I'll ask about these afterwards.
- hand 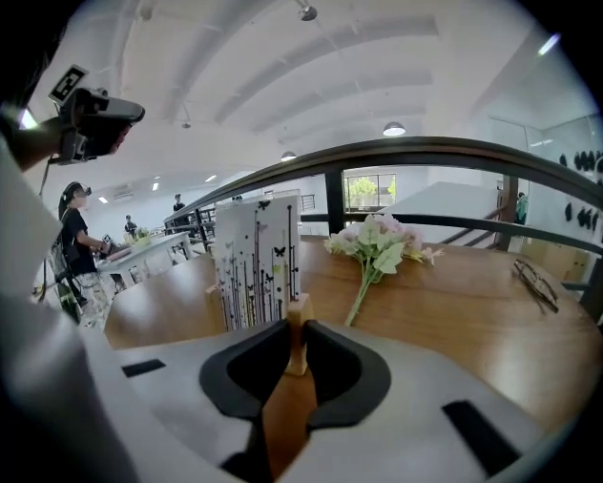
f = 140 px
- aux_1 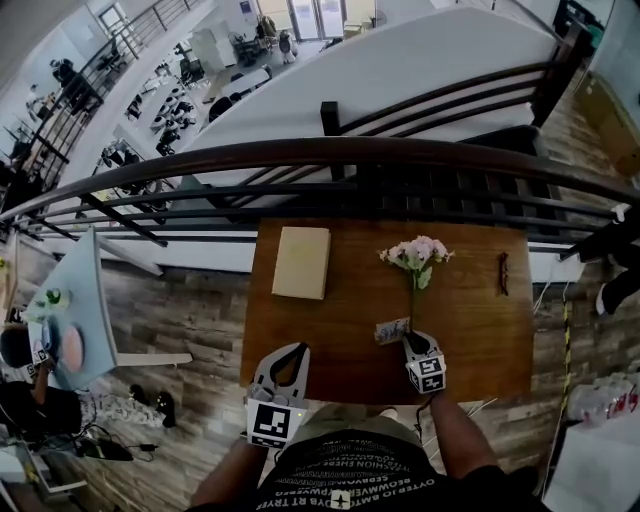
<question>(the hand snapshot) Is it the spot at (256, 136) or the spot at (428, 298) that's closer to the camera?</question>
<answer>spot at (428, 298)</answer>
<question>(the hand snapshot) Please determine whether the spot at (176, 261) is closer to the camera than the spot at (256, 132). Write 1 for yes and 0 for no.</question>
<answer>1</answer>
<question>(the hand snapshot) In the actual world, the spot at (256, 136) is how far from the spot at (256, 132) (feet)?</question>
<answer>0.6</answer>
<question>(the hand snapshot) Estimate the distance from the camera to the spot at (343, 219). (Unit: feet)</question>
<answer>1.6</answer>
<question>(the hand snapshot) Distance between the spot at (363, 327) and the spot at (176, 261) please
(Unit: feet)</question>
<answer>11.8</answer>
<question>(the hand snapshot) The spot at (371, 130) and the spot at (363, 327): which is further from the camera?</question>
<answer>spot at (371, 130)</answer>
